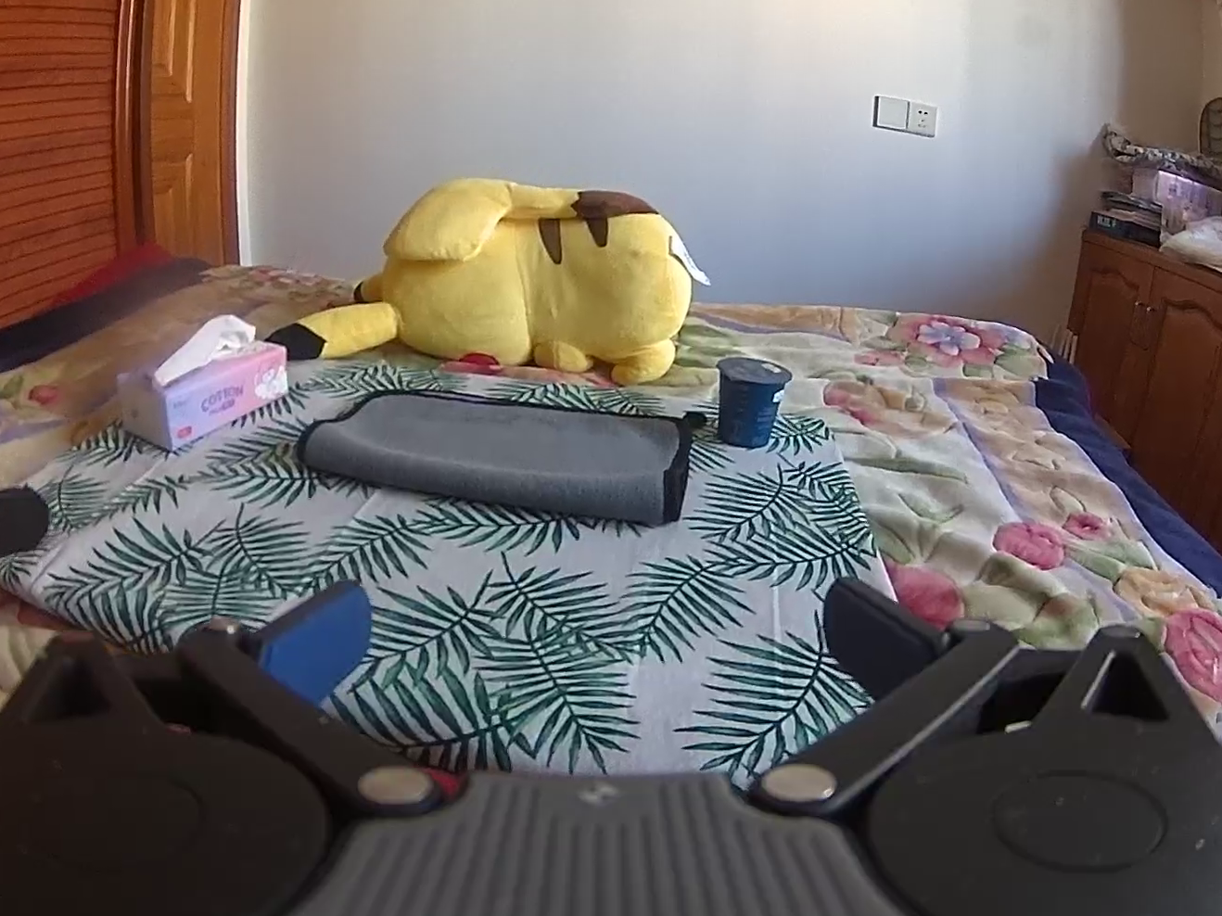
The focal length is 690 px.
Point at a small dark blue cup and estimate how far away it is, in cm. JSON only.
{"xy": [754, 386], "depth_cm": 58.0}
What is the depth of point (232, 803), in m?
0.048
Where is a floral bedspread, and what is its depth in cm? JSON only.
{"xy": [991, 515], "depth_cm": 54.6}
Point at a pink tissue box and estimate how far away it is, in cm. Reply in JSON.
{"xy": [208, 398], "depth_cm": 53.5}
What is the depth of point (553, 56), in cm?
162.5
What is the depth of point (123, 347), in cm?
70.5
